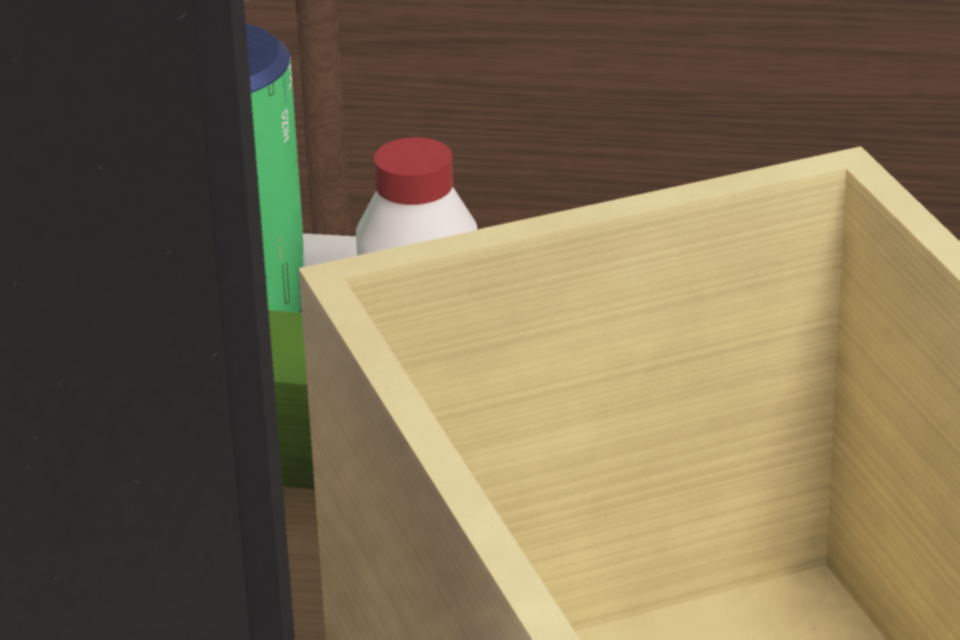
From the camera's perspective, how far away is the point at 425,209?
42.01 inches

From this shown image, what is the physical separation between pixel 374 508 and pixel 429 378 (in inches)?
2.67

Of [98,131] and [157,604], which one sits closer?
[98,131]

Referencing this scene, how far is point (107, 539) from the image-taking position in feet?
2.364

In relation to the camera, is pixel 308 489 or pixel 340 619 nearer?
pixel 340 619

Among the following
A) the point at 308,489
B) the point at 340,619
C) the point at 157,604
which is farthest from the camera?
the point at 308,489

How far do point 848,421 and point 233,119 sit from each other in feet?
1.279

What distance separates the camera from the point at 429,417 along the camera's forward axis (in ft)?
2.668

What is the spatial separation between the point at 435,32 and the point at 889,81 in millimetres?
454

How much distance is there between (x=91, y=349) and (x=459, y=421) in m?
0.255

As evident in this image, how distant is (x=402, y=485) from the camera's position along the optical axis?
32.28 inches

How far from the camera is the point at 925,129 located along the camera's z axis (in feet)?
8.450

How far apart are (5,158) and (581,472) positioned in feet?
1.113

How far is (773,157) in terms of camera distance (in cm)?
253.9

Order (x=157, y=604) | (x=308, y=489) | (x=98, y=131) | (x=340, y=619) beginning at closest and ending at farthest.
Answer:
1. (x=98, y=131)
2. (x=157, y=604)
3. (x=340, y=619)
4. (x=308, y=489)

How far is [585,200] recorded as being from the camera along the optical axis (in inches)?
97.73

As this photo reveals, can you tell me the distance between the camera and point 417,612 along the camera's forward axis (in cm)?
83.6

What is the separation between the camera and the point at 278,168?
113.0 cm

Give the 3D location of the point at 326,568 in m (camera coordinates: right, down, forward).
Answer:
(-0.052, 0.084, 0.942)

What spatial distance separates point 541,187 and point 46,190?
1.847 meters

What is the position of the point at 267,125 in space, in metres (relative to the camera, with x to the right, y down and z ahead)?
(-0.085, -0.078, 1.116)

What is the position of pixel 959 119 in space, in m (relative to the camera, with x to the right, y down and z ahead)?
(0.447, -0.187, 2.590)

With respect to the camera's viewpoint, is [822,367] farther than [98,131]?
Yes
